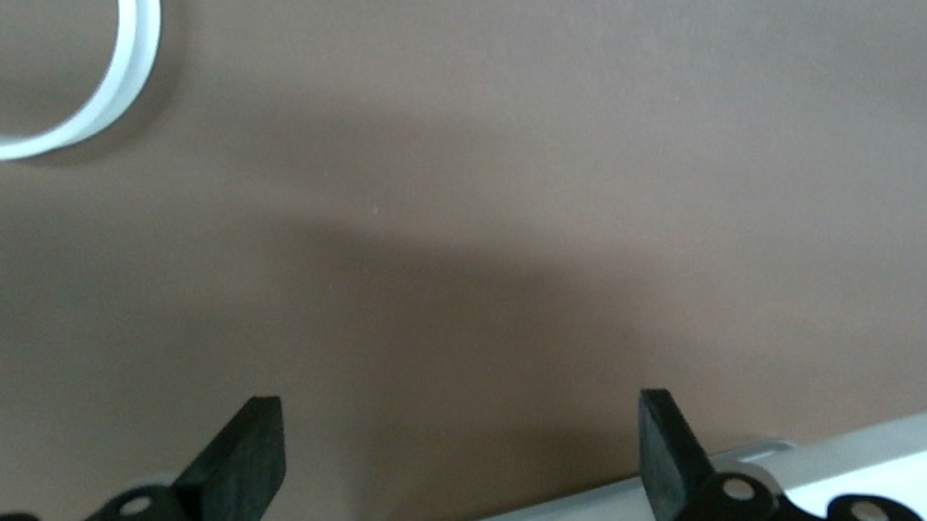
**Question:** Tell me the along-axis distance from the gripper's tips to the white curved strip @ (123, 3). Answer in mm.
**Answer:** Approximately 134 millimeters

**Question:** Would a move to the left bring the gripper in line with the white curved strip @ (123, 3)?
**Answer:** Yes

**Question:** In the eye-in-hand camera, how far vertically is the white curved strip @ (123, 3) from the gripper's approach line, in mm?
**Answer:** 135 millimeters up

